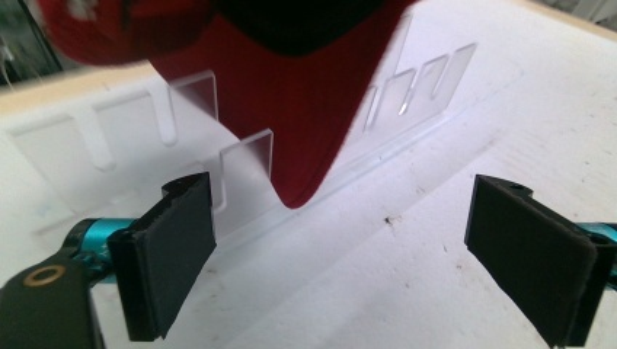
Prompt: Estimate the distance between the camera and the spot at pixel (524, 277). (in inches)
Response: 3.0 inches.

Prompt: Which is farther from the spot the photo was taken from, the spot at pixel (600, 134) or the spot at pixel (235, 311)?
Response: The spot at pixel (600, 134).

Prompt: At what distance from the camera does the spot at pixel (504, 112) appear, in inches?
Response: 12.5 inches.

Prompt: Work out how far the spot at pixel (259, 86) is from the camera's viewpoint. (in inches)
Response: 6.1 inches.

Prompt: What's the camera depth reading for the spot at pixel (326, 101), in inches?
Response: 5.0 inches.

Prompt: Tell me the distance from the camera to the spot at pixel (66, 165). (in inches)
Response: 6.5 inches.

